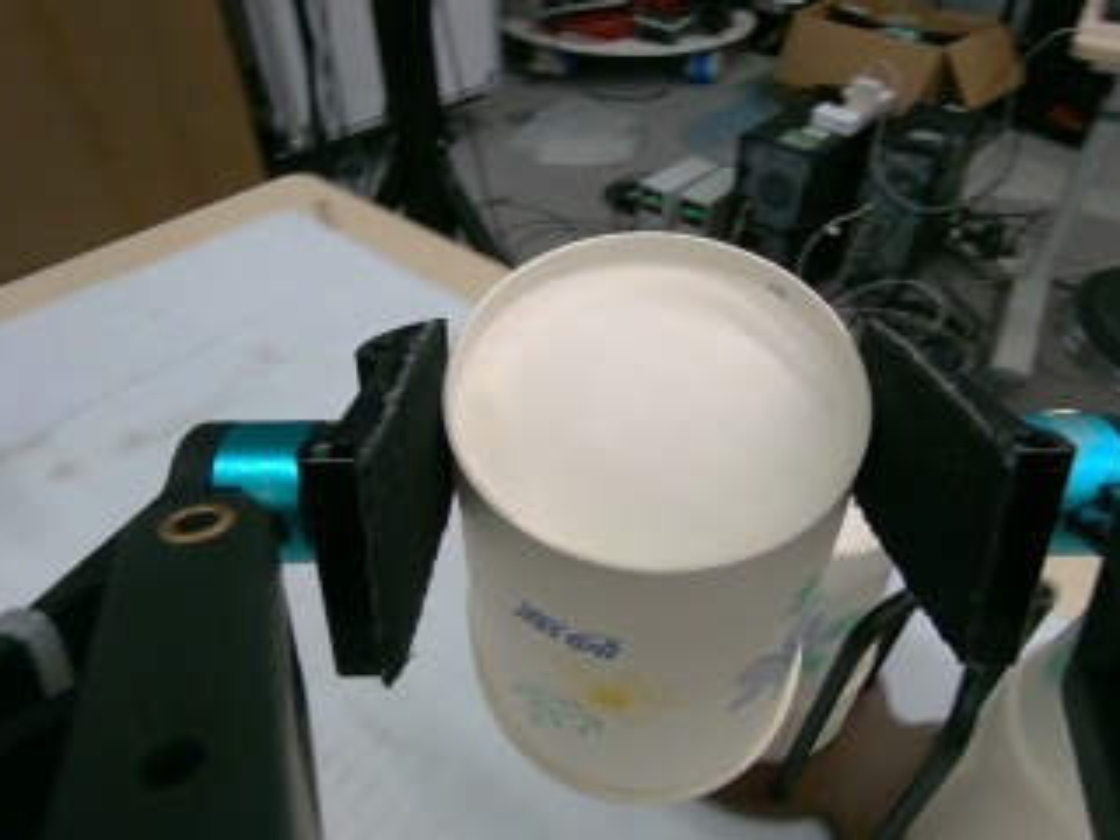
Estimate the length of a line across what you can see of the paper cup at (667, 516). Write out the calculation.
Actual size ≈ 4.7 cm
Edges: (463, 516), (841, 516)
Size in pixels = 841 - 463 = 378 px
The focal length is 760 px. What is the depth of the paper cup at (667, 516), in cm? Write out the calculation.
Distance from the camera = focal length · actual size / size in pixels = 760 · 4.7 / 378 = 9.4 cm
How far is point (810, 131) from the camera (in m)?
1.59
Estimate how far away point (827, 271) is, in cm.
179.7
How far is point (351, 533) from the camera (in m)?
0.08
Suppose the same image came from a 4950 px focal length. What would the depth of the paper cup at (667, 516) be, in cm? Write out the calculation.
Distance from the camera = focal length · actual size / size in pixels = 4950 · 4.7 / 378 = 61.5 cm
